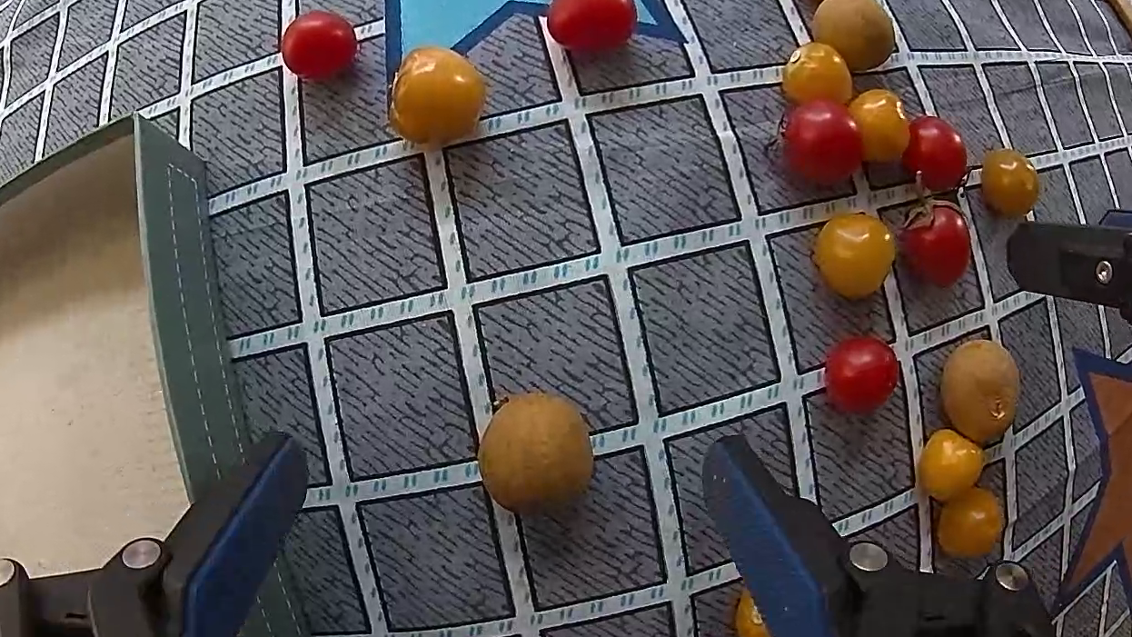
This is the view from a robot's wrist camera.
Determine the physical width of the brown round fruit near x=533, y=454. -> 24 millimetres
